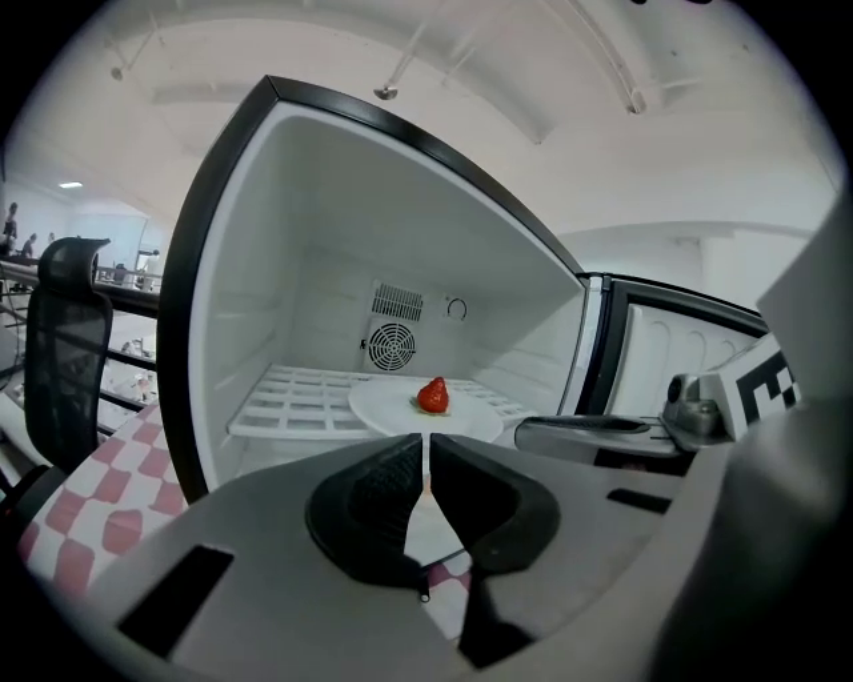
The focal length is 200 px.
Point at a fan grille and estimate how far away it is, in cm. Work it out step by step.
Position in the image: (392, 341)
Edge pixels: (374, 363), (408, 329)
Size in the image = sqrt((408 - 374)^2 + (363 - 329)^2) = 48 px
Actual size: about 7.8 cm
Depth = focal length * actual size / size in the image = 200 * 7.8 / 48 = 32.5 cm
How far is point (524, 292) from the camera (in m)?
0.29
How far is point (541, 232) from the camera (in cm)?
16.6
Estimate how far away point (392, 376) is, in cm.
33.3
